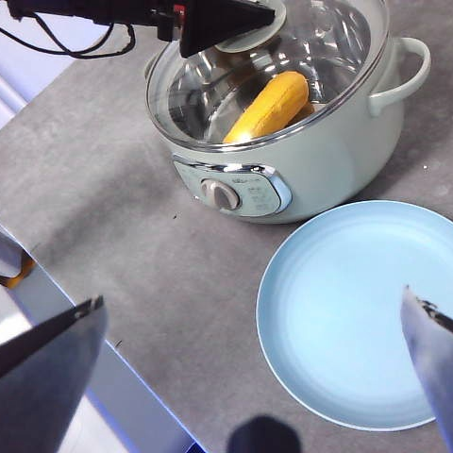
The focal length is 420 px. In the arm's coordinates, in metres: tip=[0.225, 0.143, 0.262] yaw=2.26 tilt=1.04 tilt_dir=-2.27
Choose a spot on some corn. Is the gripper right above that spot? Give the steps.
Corn: pixel (268, 106)
Spot straight below the gripper: (350, 448)
Offset right in the picture ≈ -0.034 m
Offset up in the picture ≈ 0.300 m
Picture right, in the arm's axes = (cos(yaw), sin(yaw)) = (cos(2.26), sin(2.26)) = (-0.636, 0.772)
Picture up, in the arm's axes = (-sin(yaw), cos(yaw)) = (-0.772, -0.636)
Move = offset right × picture right + offset up × picture up = -0.034 × (-0.636, 0.772) + 0.300 × (-0.772, -0.636) = (-0.210, -0.217) m
Target = tip + move = (0.225, 0.143) + (-0.210, -0.217) = (0.015, -0.074) m
Length of the move = √((-0.210)² + (-0.217)²) = 0.302 m
Lined up (within 0.02 m)? 0.302 ≥ 0.02, so no
